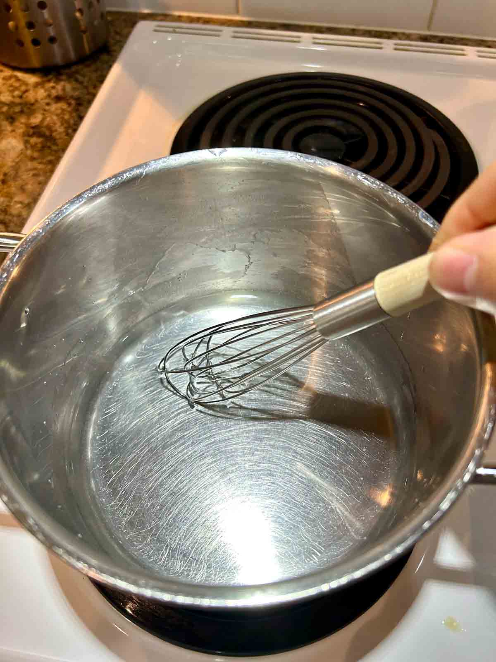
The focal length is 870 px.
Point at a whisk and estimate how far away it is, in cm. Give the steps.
Position in the image: (287, 335)
Endpoints: (168, 382), (428, 279)
Size in the image = sqrt((428 - 168)^2 + (382 - 279)^2) = 280 px
Physical size ≈ 14.5 cm
Depth = focal length * physical size / size in the image = 870 * 14.5 / 280 = 45.1 cm
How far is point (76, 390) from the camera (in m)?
0.444
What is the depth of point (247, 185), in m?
0.437
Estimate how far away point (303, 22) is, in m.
0.569
